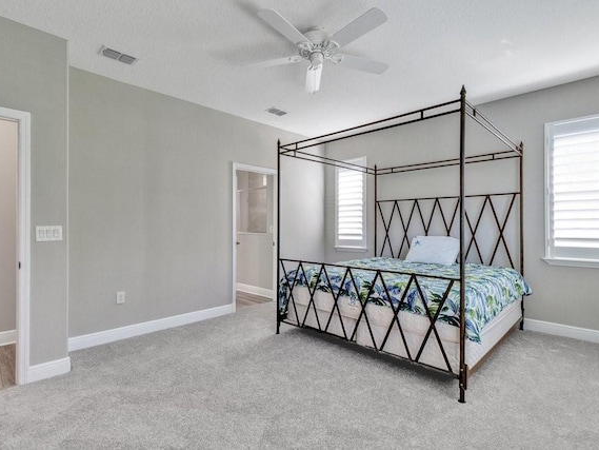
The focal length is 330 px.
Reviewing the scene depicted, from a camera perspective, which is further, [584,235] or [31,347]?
[584,235]

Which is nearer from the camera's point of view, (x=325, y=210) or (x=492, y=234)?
(x=492, y=234)

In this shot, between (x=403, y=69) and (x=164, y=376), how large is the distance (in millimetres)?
3432

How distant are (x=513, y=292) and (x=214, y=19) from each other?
3.56 metres

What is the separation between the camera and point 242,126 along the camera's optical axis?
4542 millimetres

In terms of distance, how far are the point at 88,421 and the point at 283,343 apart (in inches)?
68.5

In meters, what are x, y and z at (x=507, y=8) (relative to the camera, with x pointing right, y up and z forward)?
(1.45, 1.50, 2.31)

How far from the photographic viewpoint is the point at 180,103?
12.7ft

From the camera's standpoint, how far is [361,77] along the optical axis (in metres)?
3.32

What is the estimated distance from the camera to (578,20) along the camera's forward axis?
2450 mm

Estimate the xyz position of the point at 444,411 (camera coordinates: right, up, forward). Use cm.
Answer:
(92, -119, 211)

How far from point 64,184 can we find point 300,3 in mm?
2306

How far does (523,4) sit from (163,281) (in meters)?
4.05

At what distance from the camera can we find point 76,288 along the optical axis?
10.2 feet

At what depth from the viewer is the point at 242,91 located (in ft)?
12.0

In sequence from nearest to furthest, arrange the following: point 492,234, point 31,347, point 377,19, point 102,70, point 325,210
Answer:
1. point 377,19
2. point 31,347
3. point 102,70
4. point 492,234
5. point 325,210

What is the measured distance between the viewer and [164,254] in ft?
12.3

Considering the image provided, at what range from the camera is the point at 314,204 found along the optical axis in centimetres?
568

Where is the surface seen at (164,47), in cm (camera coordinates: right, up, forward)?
(-115, 151, 276)

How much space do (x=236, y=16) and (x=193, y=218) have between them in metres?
2.35

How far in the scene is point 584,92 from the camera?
3.42 meters

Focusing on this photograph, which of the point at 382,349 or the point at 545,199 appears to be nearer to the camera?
the point at 382,349

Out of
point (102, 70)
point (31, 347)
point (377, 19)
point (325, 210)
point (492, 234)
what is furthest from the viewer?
point (325, 210)
